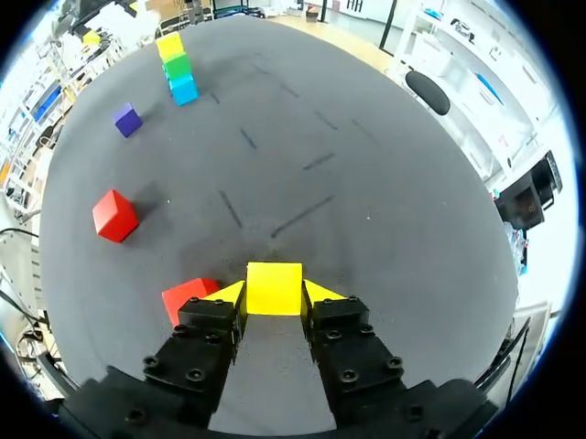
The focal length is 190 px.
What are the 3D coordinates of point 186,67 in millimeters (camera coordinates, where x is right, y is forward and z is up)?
(-117, 167, 181)

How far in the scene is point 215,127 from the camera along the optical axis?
17.7 cm

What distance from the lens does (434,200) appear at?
6.08 inches

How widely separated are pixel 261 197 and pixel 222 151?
6.0cm

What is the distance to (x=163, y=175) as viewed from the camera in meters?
0.156

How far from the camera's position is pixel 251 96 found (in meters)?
0.198

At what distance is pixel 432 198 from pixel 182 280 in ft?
0.791

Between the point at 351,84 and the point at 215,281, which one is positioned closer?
the point at 215,281

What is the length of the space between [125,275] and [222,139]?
0.155 m

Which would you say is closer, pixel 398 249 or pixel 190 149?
pixel 398 249

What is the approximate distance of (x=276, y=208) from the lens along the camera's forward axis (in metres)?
0.147

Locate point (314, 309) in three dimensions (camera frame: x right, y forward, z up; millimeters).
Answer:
(14, 72, -40)

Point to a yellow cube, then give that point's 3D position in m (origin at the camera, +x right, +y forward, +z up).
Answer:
[276,286], at (-0.003, 0.100, -0.040)

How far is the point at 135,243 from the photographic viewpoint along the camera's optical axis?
131 millimetres

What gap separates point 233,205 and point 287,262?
5.9 centimetres

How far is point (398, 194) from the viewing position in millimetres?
155

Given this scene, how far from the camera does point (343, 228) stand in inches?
5.60

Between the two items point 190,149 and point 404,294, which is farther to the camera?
point 190,149
